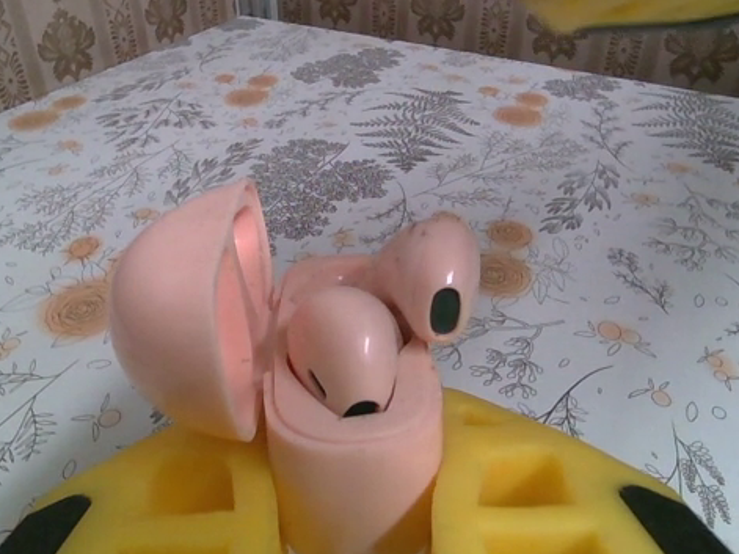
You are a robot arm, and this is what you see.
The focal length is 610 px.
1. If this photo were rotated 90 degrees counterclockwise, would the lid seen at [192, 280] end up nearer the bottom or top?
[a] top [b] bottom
b
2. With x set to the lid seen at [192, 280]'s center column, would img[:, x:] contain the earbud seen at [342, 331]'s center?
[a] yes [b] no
a
